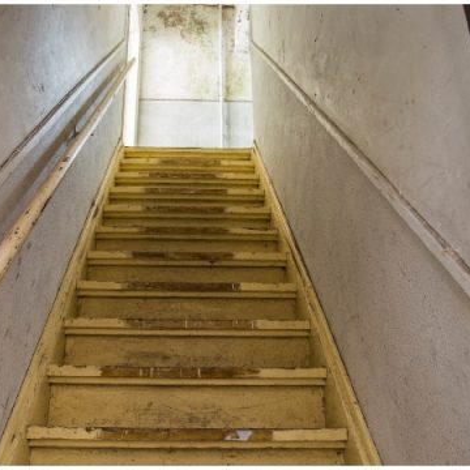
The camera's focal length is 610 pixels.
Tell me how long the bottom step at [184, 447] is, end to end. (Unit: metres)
roughly 0.84 metres
